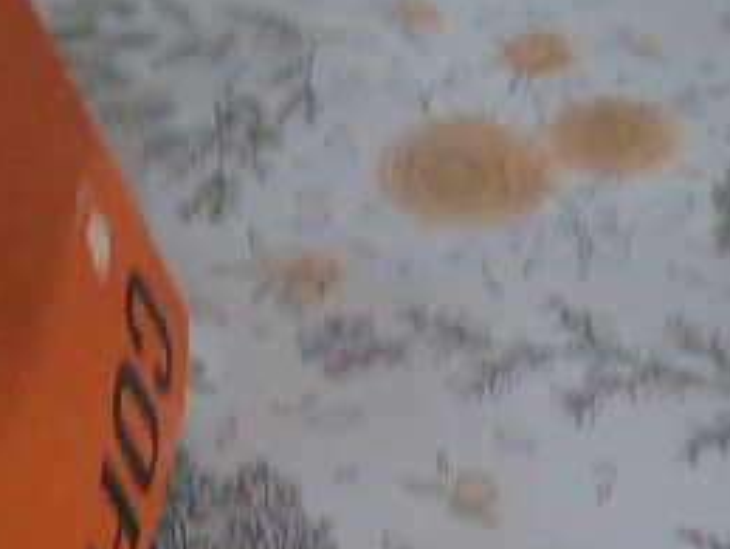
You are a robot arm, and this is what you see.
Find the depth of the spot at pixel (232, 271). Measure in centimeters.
24.7 cm
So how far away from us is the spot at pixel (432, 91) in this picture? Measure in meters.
0.295 m
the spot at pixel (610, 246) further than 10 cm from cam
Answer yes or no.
Yes
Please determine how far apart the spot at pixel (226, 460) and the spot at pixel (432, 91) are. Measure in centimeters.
12.7 cm
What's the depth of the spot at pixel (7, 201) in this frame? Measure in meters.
0.149 m
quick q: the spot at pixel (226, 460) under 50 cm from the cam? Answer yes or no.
Yes
